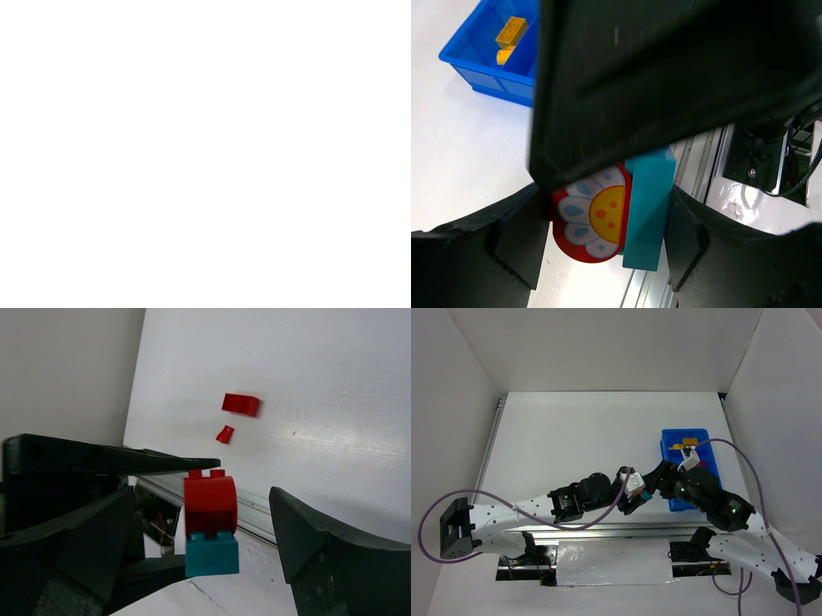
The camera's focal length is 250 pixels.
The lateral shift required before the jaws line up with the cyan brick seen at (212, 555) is 7 mm right.
